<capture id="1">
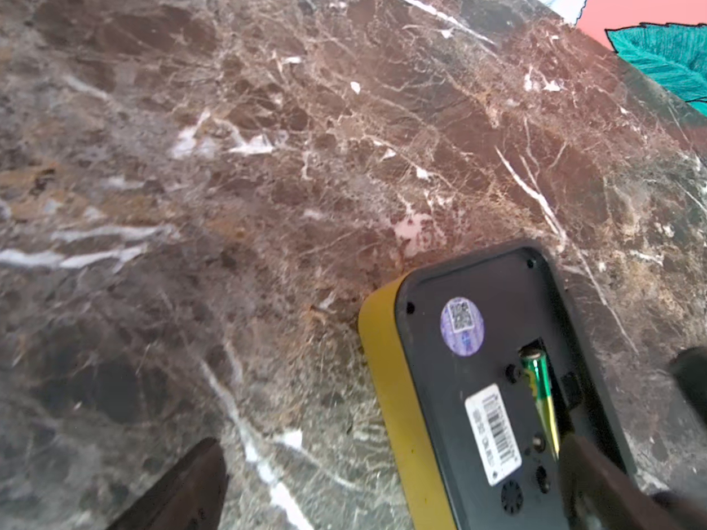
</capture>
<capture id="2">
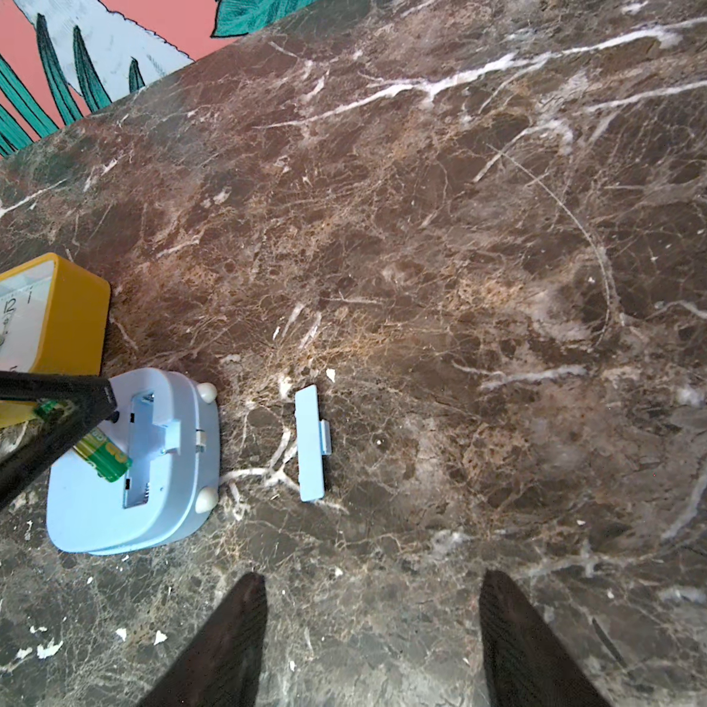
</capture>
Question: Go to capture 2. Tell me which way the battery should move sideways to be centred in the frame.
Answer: right

